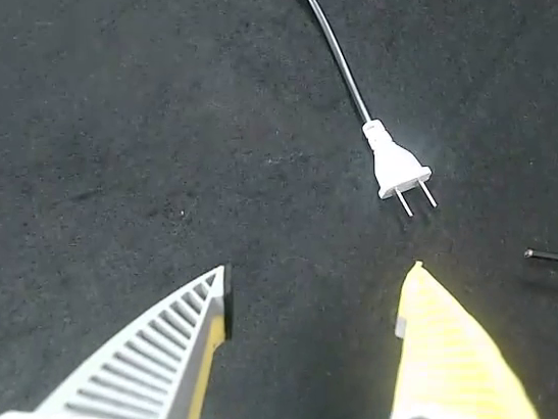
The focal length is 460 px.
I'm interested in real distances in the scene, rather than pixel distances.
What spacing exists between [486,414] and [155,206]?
163mm

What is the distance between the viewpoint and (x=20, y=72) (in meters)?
0.229

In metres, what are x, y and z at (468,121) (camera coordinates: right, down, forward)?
(0.098, -0.046, 0.246)

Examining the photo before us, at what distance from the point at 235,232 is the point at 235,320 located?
0.039 m

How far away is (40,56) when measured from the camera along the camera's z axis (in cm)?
23.3

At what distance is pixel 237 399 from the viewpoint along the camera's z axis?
0.613 ft

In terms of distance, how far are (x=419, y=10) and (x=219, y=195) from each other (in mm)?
160

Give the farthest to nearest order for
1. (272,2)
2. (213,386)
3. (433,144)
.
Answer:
(272,2), (433,144), (213,386)

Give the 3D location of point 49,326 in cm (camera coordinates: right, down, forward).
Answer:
(-9.5, 4.8, 18.8)

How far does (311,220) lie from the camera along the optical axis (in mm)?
218

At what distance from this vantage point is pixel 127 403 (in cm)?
8.1

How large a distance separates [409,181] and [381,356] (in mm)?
79

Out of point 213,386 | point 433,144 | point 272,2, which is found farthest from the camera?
point 272,2

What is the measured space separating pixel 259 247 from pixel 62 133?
110 mm

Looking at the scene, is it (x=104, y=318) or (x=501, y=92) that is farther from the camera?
(x=501, y=92)

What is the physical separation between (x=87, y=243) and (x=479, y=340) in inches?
6.43

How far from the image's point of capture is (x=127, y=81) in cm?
23.3

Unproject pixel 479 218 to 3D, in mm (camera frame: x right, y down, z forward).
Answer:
(95, 4, 227)

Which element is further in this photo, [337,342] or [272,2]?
[272,2]

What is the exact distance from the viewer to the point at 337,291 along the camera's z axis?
207 millimetres

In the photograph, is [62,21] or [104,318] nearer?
[104,318]

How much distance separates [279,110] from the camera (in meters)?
0.237

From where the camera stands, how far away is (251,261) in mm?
208
